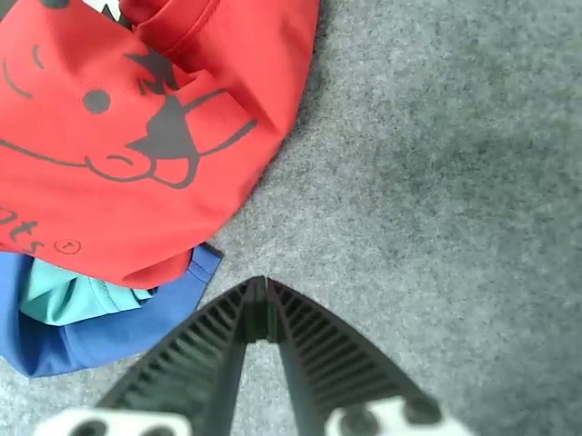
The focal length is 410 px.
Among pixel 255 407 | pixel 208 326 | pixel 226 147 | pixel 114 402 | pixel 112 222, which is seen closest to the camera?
pixel 114 402

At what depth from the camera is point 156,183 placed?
181 millimetres

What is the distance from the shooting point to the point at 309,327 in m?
0.11

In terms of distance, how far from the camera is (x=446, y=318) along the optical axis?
20.5cm

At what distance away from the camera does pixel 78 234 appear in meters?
0.19

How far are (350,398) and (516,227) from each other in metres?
0.16

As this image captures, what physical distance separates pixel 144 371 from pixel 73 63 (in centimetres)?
11.7

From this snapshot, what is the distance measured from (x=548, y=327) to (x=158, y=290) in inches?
8.02

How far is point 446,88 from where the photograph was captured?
0.20 metres

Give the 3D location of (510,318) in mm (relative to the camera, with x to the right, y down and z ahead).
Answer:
(107, 48, 200)

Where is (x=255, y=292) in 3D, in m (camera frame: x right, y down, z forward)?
(-0.011, 0.022, 0.124)

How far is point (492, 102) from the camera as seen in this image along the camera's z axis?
20.1 cm

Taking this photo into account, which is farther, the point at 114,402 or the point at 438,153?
the point at 438,153

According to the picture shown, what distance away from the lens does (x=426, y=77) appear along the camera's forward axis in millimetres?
207

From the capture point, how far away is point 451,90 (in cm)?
20.4

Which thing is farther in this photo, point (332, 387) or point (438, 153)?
point (438, 153)
